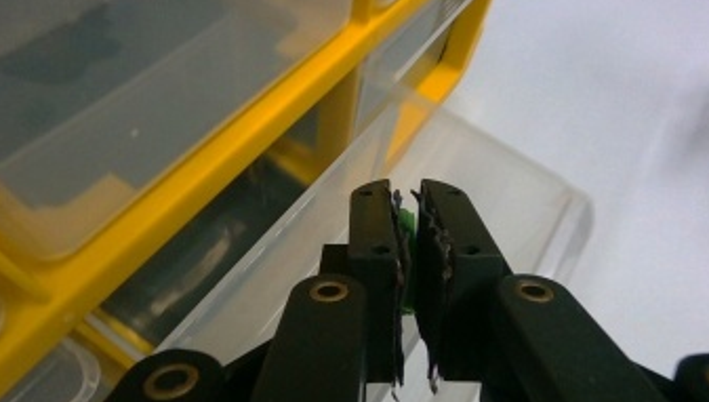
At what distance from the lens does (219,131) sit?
121mm

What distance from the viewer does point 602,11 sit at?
0.392 m

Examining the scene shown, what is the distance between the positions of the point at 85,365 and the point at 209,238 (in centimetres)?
13.0

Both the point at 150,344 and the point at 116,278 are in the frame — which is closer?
the point at 116,278

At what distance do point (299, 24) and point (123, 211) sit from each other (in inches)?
2.65

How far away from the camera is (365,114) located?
0.186 m

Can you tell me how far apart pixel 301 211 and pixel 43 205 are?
66 mm

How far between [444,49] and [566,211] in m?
0.173

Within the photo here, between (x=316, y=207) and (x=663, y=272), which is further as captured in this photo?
(x=663, y=272)

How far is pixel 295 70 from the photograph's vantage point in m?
0.138

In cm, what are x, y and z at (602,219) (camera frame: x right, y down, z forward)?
(15.0, 1.1, 27.2)

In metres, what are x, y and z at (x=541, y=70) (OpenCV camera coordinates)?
(0.140, -0.098, 0.340)

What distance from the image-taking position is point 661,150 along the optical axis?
0.310 metres

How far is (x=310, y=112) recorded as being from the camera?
7.98 inches

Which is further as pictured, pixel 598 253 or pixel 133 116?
pixel 598 253

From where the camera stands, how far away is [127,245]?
10.4 cm

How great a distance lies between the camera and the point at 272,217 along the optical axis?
24.6 cm

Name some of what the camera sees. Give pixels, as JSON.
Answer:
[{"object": "pulled-out clear drawer", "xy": [505, 190]}]
